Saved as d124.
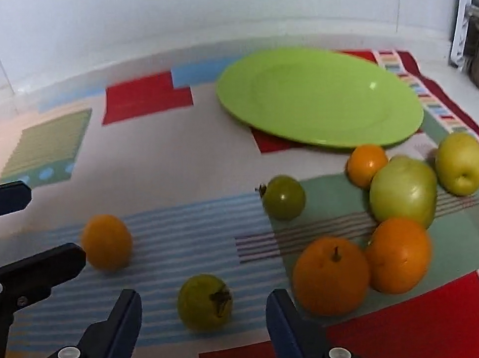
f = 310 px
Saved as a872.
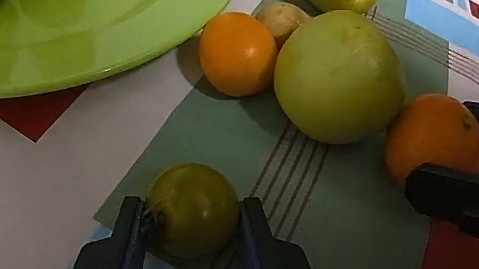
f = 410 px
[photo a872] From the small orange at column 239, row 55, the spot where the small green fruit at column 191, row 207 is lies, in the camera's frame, 1.8 centimetres left, 4.7 centimetres down and 4.2 centimetres back.
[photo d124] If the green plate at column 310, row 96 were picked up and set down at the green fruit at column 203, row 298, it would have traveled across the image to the left.
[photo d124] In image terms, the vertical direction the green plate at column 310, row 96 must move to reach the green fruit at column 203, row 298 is down.
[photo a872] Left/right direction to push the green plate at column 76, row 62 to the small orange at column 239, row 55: right.
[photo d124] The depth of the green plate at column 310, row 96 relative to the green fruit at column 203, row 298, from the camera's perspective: farther.
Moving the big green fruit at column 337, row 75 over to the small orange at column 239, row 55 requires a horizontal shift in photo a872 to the left.
